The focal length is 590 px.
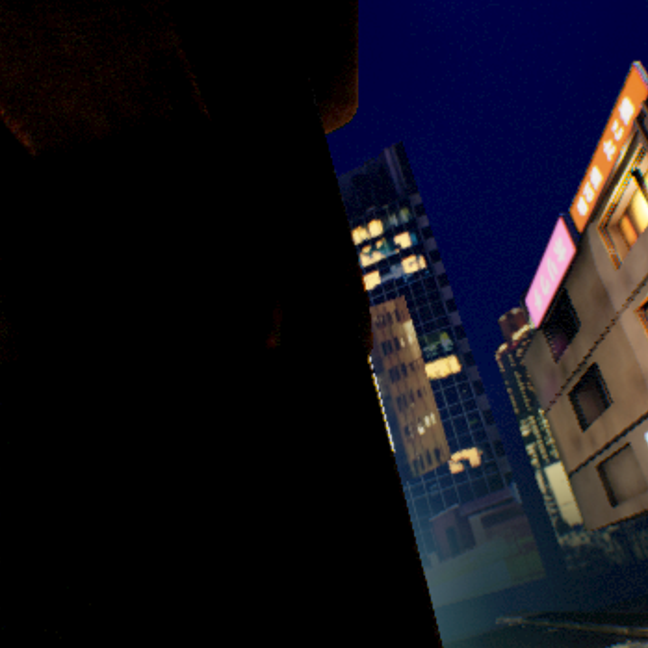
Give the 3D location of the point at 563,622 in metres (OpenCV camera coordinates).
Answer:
(10.73, 13.27, 24.67)

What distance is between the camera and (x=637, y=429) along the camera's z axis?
17579 mm

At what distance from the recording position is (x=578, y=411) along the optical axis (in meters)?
22.6

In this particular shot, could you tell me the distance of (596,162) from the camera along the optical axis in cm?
1650

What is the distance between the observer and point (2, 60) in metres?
4.44

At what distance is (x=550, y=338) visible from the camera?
79.3ft

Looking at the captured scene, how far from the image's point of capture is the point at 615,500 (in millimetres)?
21043

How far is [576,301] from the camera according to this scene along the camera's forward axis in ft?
66.4

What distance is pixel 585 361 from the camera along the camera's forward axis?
2048cm

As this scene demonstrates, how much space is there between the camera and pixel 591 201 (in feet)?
56.8
